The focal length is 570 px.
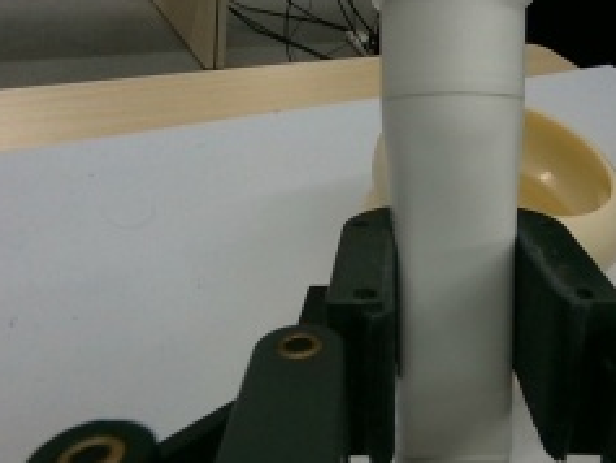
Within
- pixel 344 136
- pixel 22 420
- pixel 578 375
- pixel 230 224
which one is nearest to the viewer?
pixel 578 375

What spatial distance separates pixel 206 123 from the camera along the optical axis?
375 millimetres

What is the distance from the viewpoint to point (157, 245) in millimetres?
289

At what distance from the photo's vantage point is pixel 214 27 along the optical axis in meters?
1.716

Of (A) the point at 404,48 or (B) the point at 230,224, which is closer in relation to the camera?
(A) the point at 404,48

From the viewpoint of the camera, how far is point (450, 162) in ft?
0.265

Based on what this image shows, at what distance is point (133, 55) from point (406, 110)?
6.341ft

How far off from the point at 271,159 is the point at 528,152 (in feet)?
0.547

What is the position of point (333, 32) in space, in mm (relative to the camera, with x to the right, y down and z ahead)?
(103, -763, 2155)

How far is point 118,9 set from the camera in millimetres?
2088

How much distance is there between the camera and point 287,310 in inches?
10.60

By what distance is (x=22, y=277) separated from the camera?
0.872ft

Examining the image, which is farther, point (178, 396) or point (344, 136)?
point (344, 136)

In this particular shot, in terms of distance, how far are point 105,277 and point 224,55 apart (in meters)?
1.668

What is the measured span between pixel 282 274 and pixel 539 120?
14.2 centimetres

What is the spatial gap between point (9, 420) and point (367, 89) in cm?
36.8

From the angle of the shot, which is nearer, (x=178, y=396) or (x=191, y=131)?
(x=178, y=396)

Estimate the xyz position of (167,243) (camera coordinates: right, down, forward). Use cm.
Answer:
(-6.7, 0.5, 29.1)

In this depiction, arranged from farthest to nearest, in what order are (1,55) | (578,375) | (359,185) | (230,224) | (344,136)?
(1,55) > (344,136) > (359,185) > (230,224) > (578,375)

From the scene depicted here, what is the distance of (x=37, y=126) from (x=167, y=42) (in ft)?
5.588

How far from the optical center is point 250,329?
259 mm

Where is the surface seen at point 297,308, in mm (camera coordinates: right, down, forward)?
(-4, 36, 271)

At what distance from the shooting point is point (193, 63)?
1.880 meters
